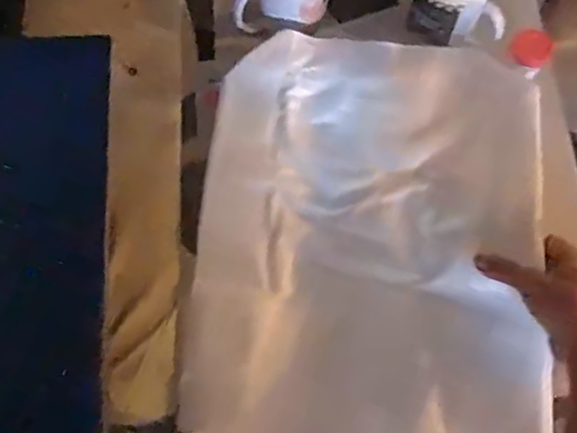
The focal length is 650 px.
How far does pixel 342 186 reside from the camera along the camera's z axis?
68.7cm

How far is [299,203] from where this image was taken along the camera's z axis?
2.242 feet

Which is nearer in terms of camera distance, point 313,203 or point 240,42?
point 313,203

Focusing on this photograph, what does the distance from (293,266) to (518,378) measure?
0.761 ft

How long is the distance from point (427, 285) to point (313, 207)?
0.473 feet

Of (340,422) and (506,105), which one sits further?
(506,105)

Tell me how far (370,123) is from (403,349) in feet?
0.806

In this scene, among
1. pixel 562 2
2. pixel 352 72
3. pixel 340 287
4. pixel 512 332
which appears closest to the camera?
pixel 512 332

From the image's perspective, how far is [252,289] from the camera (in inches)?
25.80

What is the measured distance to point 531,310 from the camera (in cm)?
56.3

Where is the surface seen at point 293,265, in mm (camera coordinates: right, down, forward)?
(5, 50, 658)

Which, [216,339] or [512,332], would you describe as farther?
[216,339]

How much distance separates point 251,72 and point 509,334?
38.4 cm

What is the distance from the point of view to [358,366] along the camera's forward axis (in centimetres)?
60.9

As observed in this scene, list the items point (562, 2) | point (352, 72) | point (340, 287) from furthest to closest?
point (562, 2) → point (352, 72) → point (340, 287)

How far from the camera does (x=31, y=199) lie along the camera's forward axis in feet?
2.487

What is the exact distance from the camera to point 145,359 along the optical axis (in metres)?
0.644

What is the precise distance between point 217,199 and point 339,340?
0.197 metres

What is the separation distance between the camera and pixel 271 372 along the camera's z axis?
621 mm

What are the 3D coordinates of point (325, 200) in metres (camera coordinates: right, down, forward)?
(0.039, -0.017, 0.683)

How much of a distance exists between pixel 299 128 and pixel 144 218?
7.63 inches

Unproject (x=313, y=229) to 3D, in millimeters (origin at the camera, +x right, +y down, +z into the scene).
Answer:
(26, 13, 672)

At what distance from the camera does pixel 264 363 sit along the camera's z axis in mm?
626
